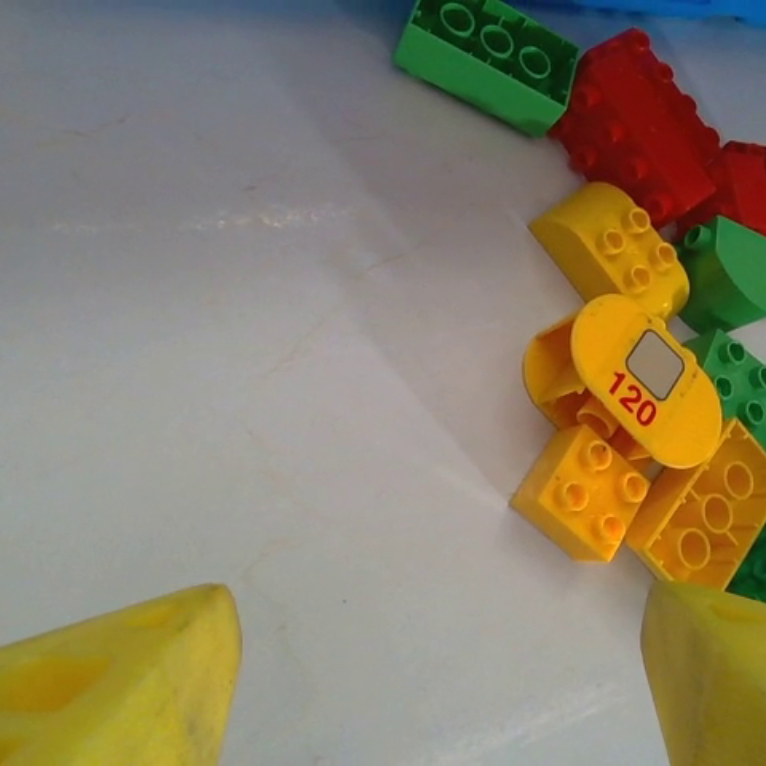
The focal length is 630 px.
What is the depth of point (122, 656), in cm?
7.0
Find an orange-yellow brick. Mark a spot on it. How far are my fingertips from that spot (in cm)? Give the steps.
Where the fingertips would meet: at (440, 615), depth ~ 9.4 cm
Orange-yellow brick: at (696, 525), depth ~ 20.7 cm
Forward = object depth - fingertip depth = 20.7 - 9.4 = 11.3 cm
Right of the fingertips ~ 8.7 cm
Down from the fingertips ~ 1.3 cm
Straight-line distance = sqrt(forward**2 + right**2 + down**2) = sqrt(11.3**2 + 8.7**2 + 1.3**2) = 14.3 cm
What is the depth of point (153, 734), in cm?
6.9
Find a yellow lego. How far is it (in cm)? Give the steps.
Pixel: (597, 235)
Edges: (570, 198), (664, 319)
Span in pixels = sqrt((664 - 570)**2 + (319 - 198)**2) = 153 px
True span ~ 5.6 cm
Distance from the camera = focal length * true span / span in pixels = 630 * 5.6 / 153 = 23.1 cm
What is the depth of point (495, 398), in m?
0.214
